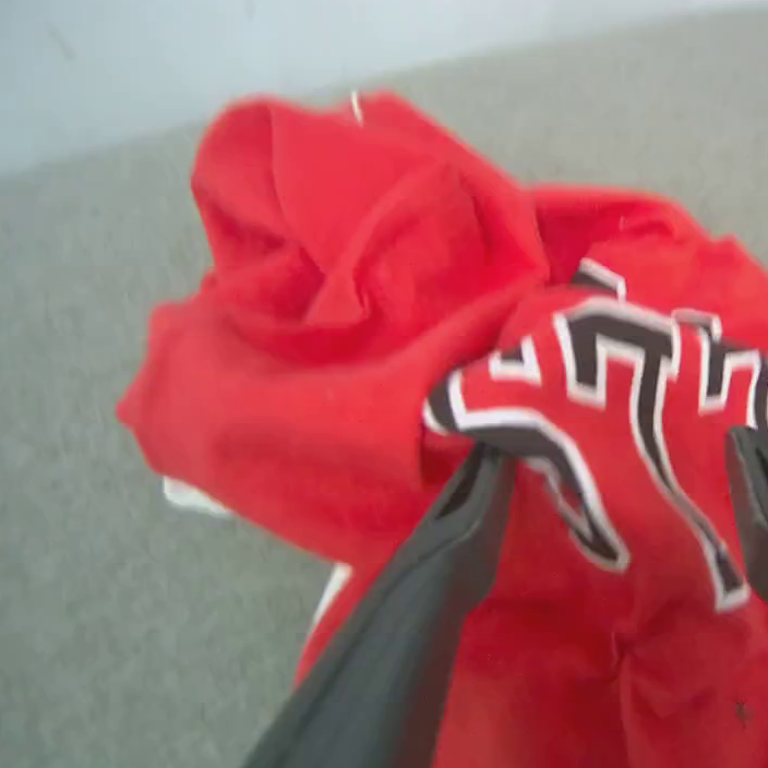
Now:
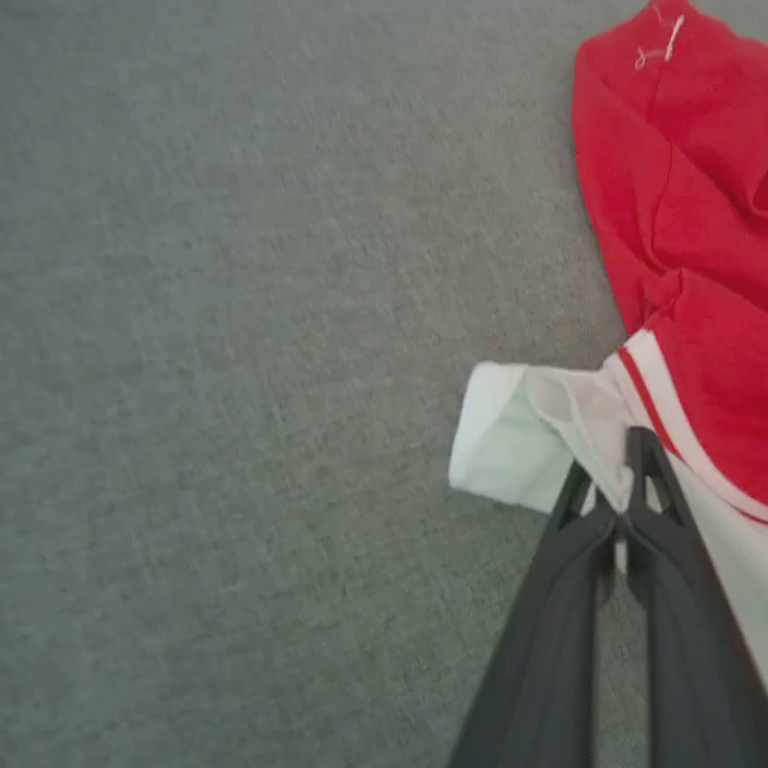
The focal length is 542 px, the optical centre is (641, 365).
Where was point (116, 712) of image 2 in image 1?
out of view
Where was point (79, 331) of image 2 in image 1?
out of view
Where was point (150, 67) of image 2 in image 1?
out of view
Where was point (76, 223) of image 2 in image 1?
out of view
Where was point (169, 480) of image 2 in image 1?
out of view
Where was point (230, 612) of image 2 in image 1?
out of view
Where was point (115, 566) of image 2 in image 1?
out of view
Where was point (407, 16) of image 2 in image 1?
[132, 280]
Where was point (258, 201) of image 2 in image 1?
out of view
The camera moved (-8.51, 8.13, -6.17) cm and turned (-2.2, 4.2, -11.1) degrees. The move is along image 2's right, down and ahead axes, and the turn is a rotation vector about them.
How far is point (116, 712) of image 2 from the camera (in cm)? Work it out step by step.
Match in image 1: out of view, so can't triangulate
Estimated depth ≈ 11.1 cm
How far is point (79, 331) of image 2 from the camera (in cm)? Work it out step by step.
Match in image 1: out of view, so can't triangulate
Estimated depth ≈ 13.6 cm
